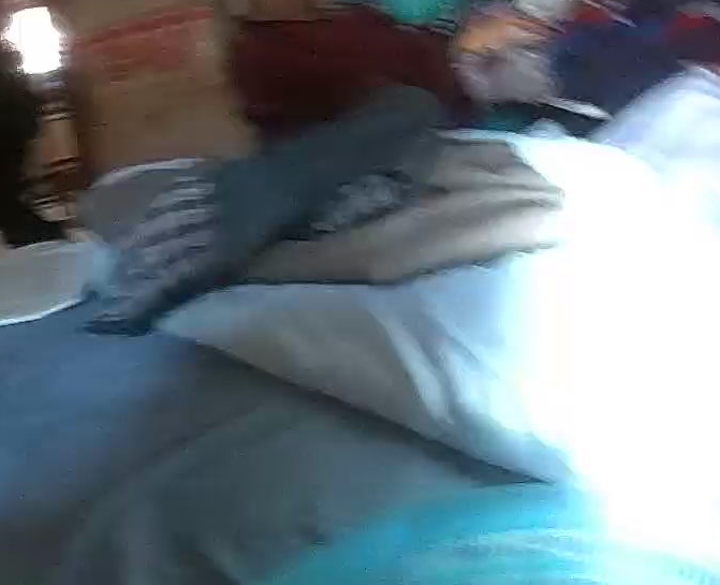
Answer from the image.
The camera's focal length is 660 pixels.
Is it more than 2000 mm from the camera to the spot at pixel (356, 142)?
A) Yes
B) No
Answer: B
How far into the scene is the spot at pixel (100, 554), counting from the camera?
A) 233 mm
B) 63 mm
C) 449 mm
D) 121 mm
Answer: C
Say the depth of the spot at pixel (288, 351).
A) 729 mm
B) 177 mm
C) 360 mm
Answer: A
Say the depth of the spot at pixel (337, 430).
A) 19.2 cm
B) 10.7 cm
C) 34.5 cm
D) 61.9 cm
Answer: D
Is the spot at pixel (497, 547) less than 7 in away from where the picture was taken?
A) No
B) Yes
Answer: A
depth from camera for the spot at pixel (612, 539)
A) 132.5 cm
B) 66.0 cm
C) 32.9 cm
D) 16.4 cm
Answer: C
